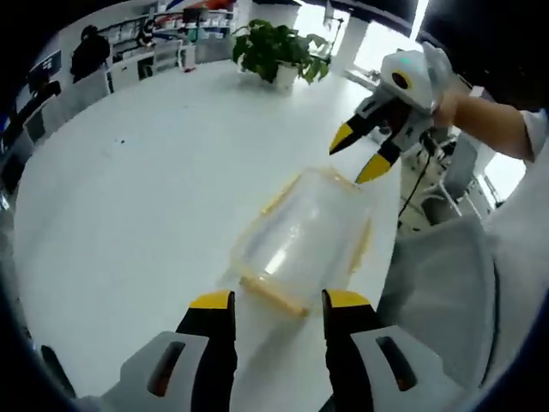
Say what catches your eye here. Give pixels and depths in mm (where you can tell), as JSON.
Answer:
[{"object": "white worktop", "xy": [129, 197], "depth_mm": 218}, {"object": "clear food container", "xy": [301, 243]}]

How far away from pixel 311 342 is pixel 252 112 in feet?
1.675

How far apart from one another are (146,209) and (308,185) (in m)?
0.271

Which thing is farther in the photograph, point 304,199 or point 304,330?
point 304,199

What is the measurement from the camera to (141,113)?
35.9 cm

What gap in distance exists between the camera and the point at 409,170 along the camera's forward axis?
1.993 metres

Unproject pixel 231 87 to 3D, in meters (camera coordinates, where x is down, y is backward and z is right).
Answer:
(-0.428, -0.540, -0.172)

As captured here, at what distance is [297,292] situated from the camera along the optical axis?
0.207 m

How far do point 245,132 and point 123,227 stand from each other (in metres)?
0.307

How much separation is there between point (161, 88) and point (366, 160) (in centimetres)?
76.3

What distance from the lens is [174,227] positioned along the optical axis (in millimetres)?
216

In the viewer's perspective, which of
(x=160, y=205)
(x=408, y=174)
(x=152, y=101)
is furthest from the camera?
(x=408, y=174)

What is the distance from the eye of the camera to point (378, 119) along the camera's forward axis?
0.672ft

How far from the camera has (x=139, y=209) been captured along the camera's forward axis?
214 mm

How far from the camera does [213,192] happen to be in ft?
0.864

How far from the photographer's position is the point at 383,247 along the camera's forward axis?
0.277 metres

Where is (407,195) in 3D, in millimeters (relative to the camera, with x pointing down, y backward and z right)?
(-123, -1616, 1386)
